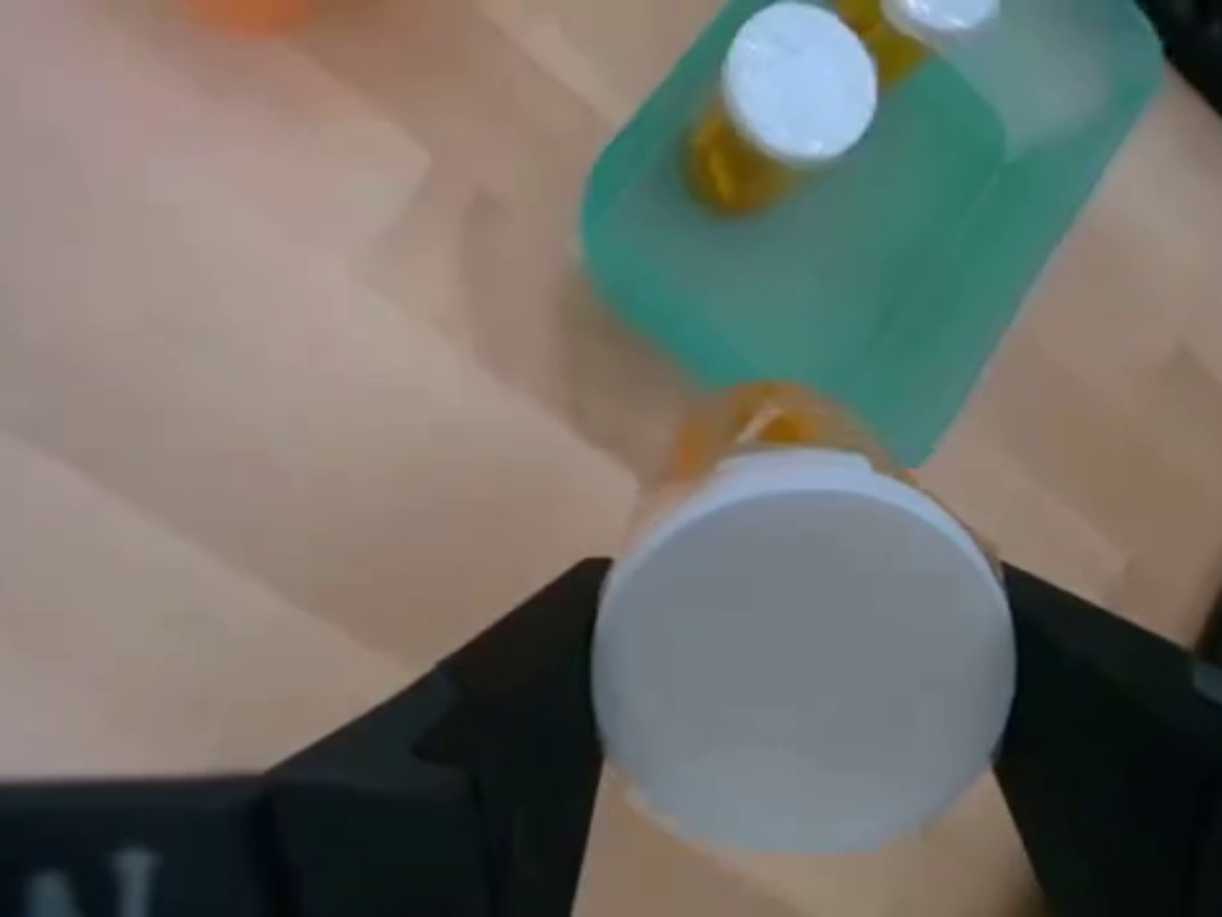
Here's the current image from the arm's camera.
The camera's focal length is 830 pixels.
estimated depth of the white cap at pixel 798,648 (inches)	3.5
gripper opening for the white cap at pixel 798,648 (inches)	1.8
